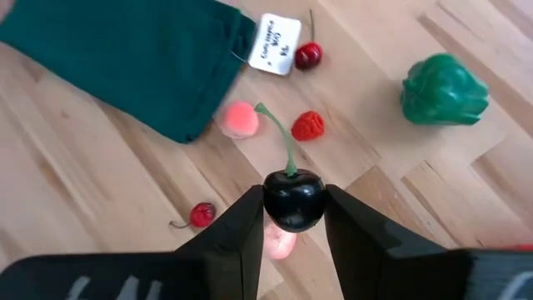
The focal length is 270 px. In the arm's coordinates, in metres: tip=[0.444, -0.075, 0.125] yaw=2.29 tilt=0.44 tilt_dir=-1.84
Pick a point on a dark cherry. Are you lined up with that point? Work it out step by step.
Dark cherry: at (295, 192)
Spot straight below the gripper: (297, 196)
Offset right in the image ≈ 0.001 m
Offset up in the image ≈ 0.003 m
Image right, in the arm's axes = (cos(yaw), sin(yaw)) = (cos(2.29), sin(2.29)) = (-0.659, 0.752)
Image up, in the arm's axes = (-sin(yaw), cos(yaw)) = (-0.752, -0.659)
Move = offset right × image right + offset up × image up = 0.001 × (-0.659, 0.752) + 0.003 × (-0.752, -0.659) = (-0.003, -0.001) m
Goal = tip + move = (0.444, -0.075) + (-0.003, -0.001) = (0.441, -0.076) m
Distance to move = √((-0.003)² + (-0.001)²) = 0.003 m
Lined up (within 0.02 m)? 0.003 < 0.02, so yes
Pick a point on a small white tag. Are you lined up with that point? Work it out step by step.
Small white tag: at (271, 59)
Spot straight below the gripper: (297, 196)
Offset right in the image ≈ -0.041 m
Offset up in the image ≈ 0.097 m
Image right, in the arm's axes = (cos(yaw), sin(yaw)) = (cos(2.29), sin(2.29)) = (-0.659, 0.752)
Image up, in the arm's axes = (-sin(yaw), cos(yaw)) = (-0.752, -0.659)
Move = offset right × image right + offset up × image up = -0.041 × (-0.659, 0.752) + 0.097 × (-0.752, -0.659) = (-0.046, -0.095) m
Goal = tip + move = (0.444, -0.075) + (-0.046, -0.095) = (0.398, -0.170) m
Distance to move = √((-0.046)² + (-0.095)²) = 0.106 m
Lined up (within 0.02 m)? 0.106 ≥ 0.02, so no
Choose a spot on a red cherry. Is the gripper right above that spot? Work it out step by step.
Red cherry: at (308, 57)
Spot straight below the gripper: (297, 196)
Offset right in the image ≈ -0.008 m (measured parallel to the ground, though from here the point appears right of the landing spot)
Offset up in the image ≈ 0.092 m
Image right, in the arm's axes = (cos(yaw), sin(yaw)) = (cos(2.29), sin(2.29)) = (-0.659, 0.752)
Image up, in the arm's axes = (-sin(yaw), cos(yaw)) = (-0.752, -0.659)
Move = offset right × image right + offset up × image up = -0.008 × (-0.659, 0.752) + 0.092 × (-0.752, -0.659) = (-0.064, -0.067) m
Goal = tip + move = (0.444, -0.075) + (-0.064, -0.067) = (0.380, -0.142) m
Distance to move = √((-0.064)² + (-0.067)²) = 0.093 m
Lined up (within 0.02 m)? 0.093 ≥ 0.02, so no
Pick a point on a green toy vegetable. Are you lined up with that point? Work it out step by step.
Green toy vegetable: at (445, 95)
Spot straight below the gripper: (297, 196)
Offset right in the image ≈ 0.081 m
Offset up in the image ≈ 0.054 m
Image right, in the arm's axes = (cos(yaw), sin(yaw)) = (cos(2.29), sin(2.29)) = (-0.659, 0.752)
Image up, in the arm's axes = (-sin(yaw), cos(yaw)) = (-0.752, -0.659)
Move = offset right × image right + offset up × image up = 0.081 × (-0.659, 0.752) + 0.054 × (-0.752, -0.659) = (-0.094, 0.025) m
Goal = tip + move = (0.444, -0.075) + (-0.094, 0.025) = (0.350, -0.050) m
Distance to move = √((-0.094)² + 0.025²) = 0.097 m
Lined up (within 0.02 m)? 0.097 ≥ 0.02, so no
